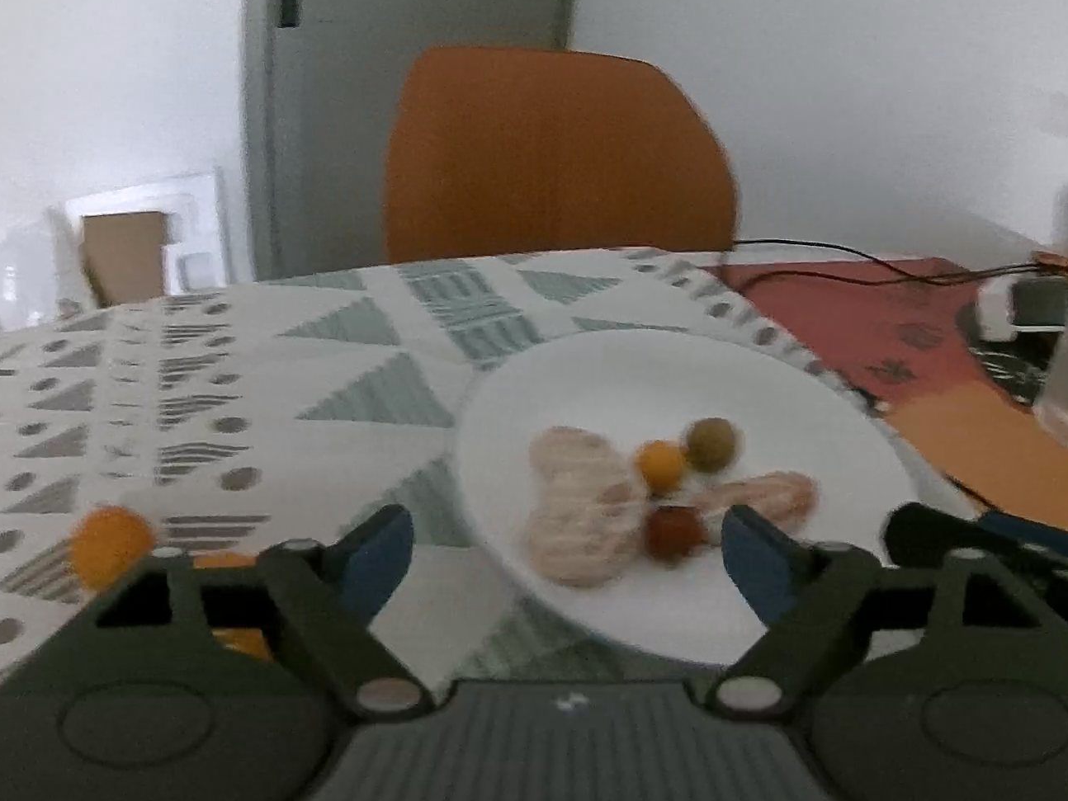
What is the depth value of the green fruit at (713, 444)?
Maybe 27.4 cm.
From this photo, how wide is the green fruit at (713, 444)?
I'd say 2.6 cm.
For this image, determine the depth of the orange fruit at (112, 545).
I'd estimate 17.0 cm.
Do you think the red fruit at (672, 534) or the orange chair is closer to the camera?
the red fruit
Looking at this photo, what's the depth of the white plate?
Roughly 31.5 cm from the viewpoint.
